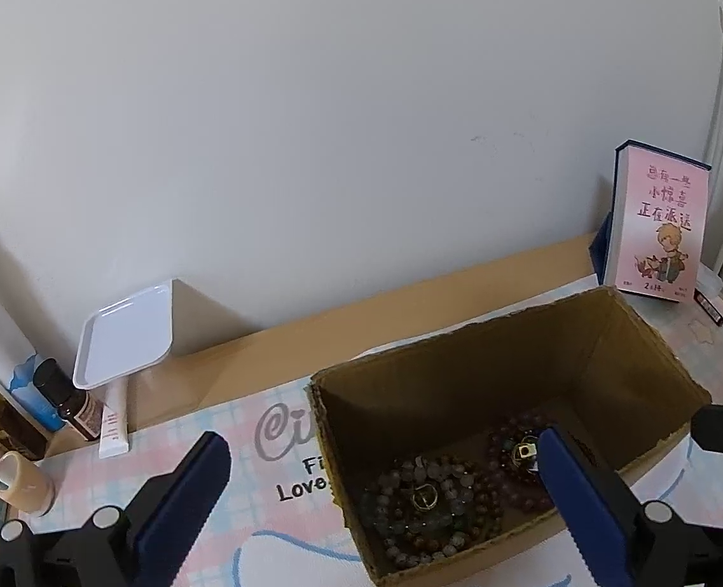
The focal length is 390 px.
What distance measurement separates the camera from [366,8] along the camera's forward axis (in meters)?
0.237

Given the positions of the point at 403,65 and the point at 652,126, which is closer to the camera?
the point at 403,65

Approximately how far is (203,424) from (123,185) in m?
0.200

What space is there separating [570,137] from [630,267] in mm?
157

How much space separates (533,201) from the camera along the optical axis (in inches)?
15.69

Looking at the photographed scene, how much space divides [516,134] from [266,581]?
0.425 m

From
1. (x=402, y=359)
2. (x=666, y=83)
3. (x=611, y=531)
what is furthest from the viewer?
(x=666, y=83)

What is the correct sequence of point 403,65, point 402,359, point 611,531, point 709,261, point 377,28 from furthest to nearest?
1. point 709,261
2. point 403,65
3. point 377,28
4. point 402,359
5. point 611,531

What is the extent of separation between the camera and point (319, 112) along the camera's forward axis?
279 mm

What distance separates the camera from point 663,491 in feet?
0.633

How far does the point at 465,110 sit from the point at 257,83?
0.582 ft

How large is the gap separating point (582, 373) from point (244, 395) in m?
0.260

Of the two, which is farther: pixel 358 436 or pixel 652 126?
pixel 652 126

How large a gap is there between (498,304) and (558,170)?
0.177 m

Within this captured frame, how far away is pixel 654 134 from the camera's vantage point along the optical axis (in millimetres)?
391

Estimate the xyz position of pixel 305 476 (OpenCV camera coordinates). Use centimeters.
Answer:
(-4.0, 12.4, 24.5)

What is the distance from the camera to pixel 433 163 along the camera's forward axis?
13.26 inches

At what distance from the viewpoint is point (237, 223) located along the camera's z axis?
31.0 centimetres

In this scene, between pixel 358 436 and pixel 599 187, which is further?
pixel 599 187

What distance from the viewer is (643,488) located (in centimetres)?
19.9

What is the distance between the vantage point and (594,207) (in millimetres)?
435

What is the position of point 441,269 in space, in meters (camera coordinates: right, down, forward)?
(0.085, -0.027, 0.413)

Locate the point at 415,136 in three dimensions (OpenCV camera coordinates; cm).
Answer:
(4.4, -13.6, 31.5)
